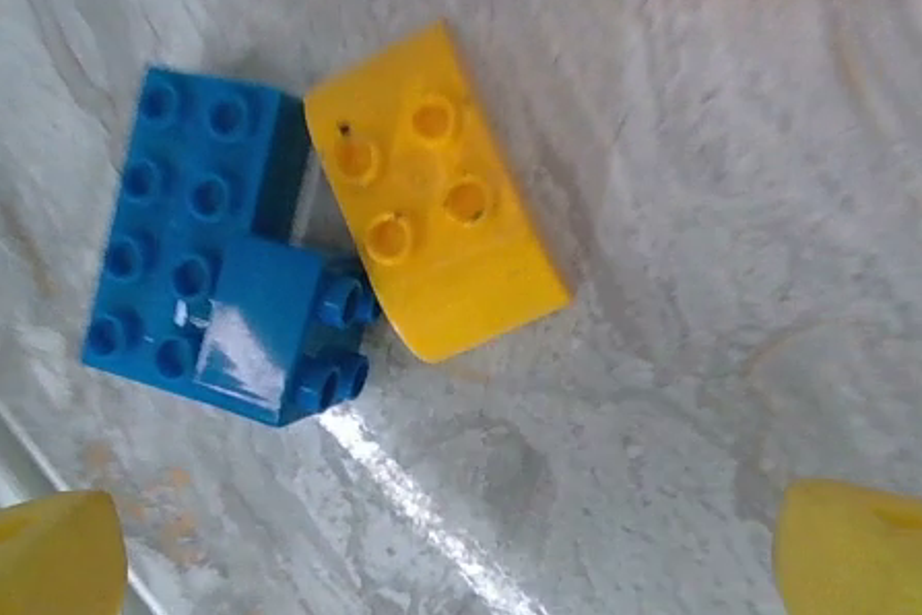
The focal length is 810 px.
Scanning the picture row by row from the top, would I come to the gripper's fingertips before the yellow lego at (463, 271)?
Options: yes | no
no
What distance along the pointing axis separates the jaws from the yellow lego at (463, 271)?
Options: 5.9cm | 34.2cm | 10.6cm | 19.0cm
5.9cm
